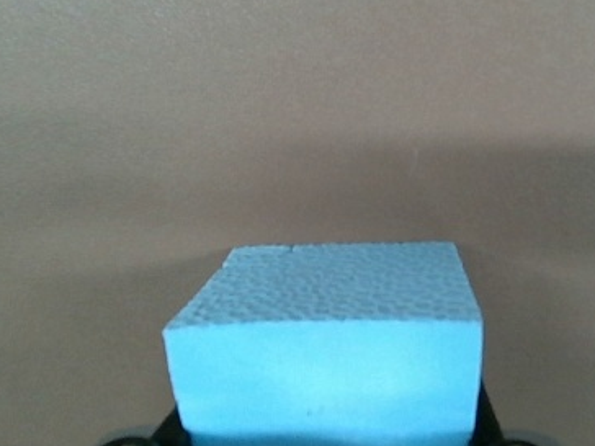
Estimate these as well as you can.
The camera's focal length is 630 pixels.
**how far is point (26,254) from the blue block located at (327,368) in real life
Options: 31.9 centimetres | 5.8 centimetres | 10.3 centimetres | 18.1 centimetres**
10.3 centimetres

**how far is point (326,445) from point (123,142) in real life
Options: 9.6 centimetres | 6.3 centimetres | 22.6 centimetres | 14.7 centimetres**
9.6 centimetres

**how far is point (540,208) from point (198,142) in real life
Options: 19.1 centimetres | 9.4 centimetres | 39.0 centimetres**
9.4 centimetres

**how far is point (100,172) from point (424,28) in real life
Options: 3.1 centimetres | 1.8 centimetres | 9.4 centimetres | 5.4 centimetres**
9.4 centimetres

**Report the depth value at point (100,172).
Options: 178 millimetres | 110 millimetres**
178 millimetres

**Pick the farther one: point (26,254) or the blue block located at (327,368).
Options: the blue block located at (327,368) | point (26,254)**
point (26,254)

